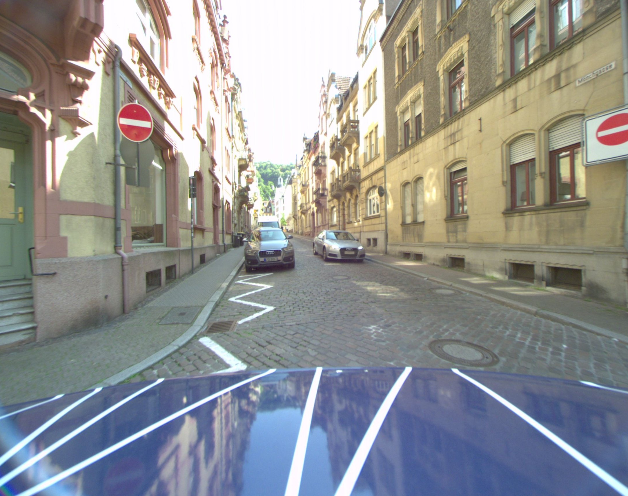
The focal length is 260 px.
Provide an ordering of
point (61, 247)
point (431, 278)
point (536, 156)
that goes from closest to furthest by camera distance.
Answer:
point (61, 247), point (536, 156), point (431, 278)

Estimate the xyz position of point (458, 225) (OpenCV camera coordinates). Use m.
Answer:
(4.84, -0.76, 8.68)

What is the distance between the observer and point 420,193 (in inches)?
437

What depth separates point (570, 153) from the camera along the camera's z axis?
17.1ft

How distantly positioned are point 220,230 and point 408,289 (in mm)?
11625

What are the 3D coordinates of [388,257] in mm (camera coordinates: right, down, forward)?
(3899, 478, 13576)

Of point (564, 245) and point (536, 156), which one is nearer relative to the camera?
point (564, 245)

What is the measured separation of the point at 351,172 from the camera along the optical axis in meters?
17.8

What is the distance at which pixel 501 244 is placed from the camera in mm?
7111

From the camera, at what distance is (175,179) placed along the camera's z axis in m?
7.97

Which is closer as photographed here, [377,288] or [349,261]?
[377,288]

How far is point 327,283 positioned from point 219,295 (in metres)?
3.05

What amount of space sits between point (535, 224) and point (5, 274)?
1024cm

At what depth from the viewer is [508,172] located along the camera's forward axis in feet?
22.4

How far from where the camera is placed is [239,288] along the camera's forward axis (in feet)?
25.4

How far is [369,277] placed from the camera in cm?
850

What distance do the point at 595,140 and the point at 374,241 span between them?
11553 millimetres

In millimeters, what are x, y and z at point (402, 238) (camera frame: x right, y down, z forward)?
(4258, -450, 12467)

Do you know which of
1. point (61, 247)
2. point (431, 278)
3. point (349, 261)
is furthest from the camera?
point (349, 261)

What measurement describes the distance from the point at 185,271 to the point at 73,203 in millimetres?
4792

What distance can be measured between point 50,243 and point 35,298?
77cm

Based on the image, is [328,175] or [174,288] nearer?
[174,288]

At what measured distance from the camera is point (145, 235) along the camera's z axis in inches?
348
